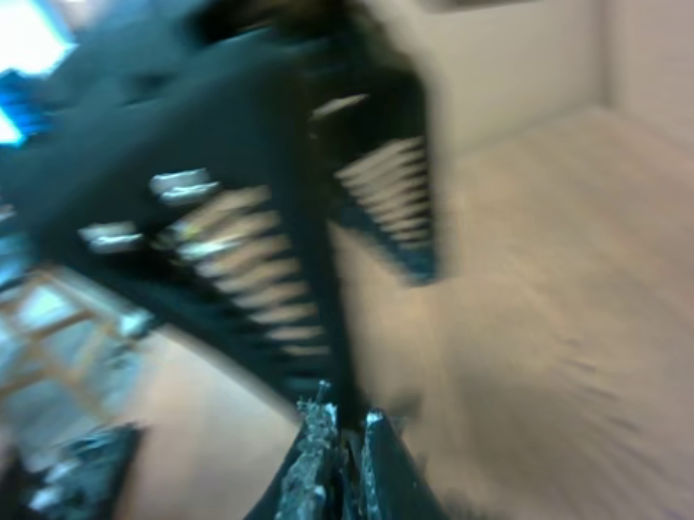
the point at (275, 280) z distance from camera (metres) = 0.09
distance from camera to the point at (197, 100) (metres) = 0.07
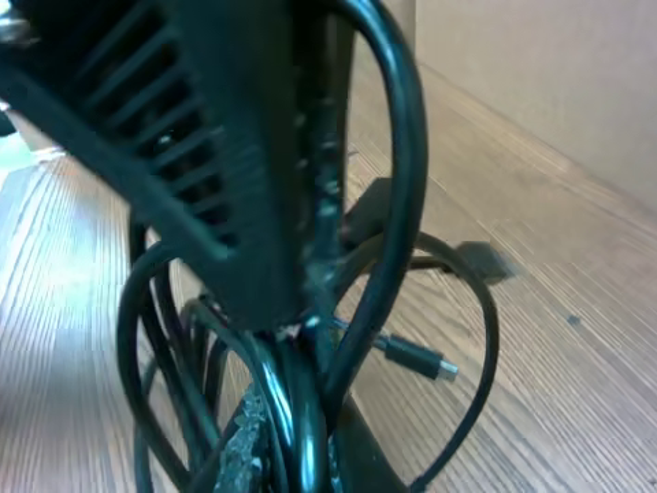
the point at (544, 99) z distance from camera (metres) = 0.60
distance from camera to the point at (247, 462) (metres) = 0.06
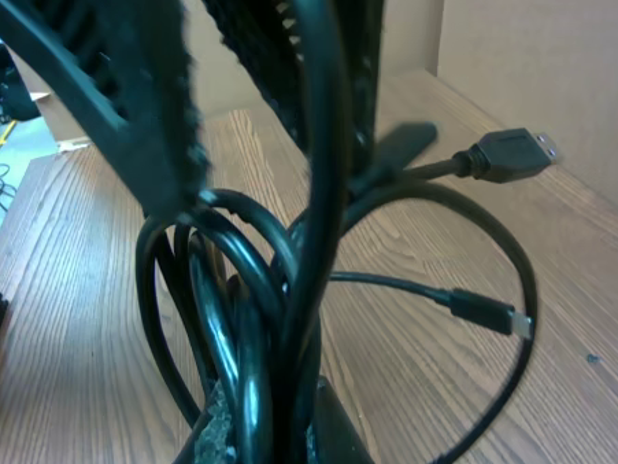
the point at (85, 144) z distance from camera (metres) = 0.85
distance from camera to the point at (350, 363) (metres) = 0.42
